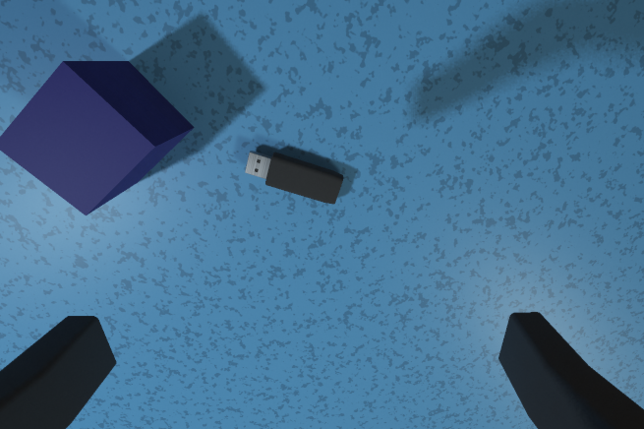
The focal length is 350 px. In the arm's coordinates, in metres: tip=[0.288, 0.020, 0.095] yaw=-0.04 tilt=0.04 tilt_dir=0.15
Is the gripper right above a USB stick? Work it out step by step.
USB stick: pixel (295, 176)
Spot straight below the gripper: (317, 195)
Gap right in the image ≈ -0.011 m
Gap up in the image ≈ 0.011 m
Image right, in the arm's axes = (cos(yaw), sin(yaw)) = (cos(-0.04), sin(-0.04)) = (0.999, -0.040)
Image up, in the arm's axes = (-sin(yaw), cos(yaw)) = (0.040, 0.999)
Move = gap right × image right + gap up × image up = -0.011 × (0.999, -0.040) + 0.011 × (0.040, 0.999) = (-0.011, 0.011) m
Goal = tip + move = (0.288, 0.020) + (-0.011, 0.011) = (0.277, 0.031) m
Length of the move = √((-0.011)² + 0.011²) = 0.016 m
Lined up (within 0.02 m)? 0.016 < 0.02, so yes
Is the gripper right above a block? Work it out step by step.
Block: pixel (93, 131)
Spot straight below the gripper: (317, 195)
Gap right in the image ≈ -0.087 m
Gap up in the image ≈ 0.042 m
Image right, in the arm's axes = (cos(yaw), sin(yaw)) = (cos(-0.04), sin(-0.04)) = (0.999, -0.040)
Image up, in the arm's axes = (-sin(yaw), cos(yaw)) = (0.040, 0.999)
Move = gap right × image right + gap up × image up = -0.087 × (0.999, -0.040) + 0.042 × (0.040, 0.999) = (-0.085, 0.045) m
Goal = tip + move = (0.288, 0.020) + (-0.085, 0.045) = (0.203, 0.065) m
Length of the move = √((-0.085)² + 0.045²) = 0.096 m
Lined up (within 0.02 m)? 0.096 ≥ 0.02, so no
